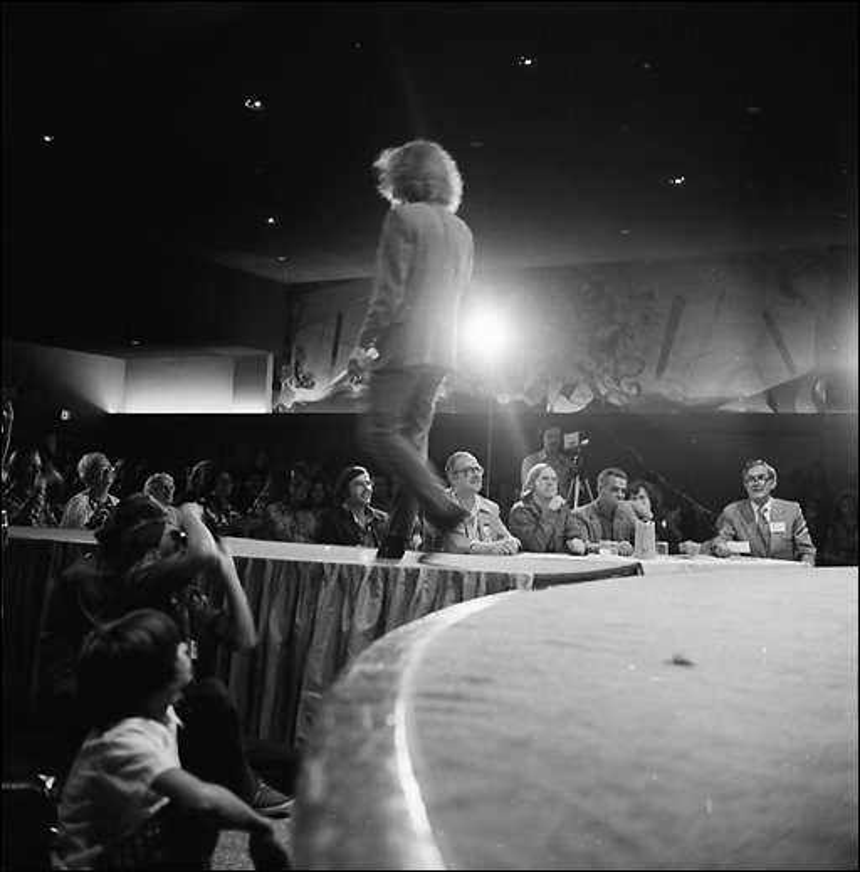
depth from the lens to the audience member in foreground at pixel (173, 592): 4.6 meters
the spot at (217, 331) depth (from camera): 5.4 meters
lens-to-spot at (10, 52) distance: 4.8 meters
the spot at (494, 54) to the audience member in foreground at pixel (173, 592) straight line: 2.4 meters
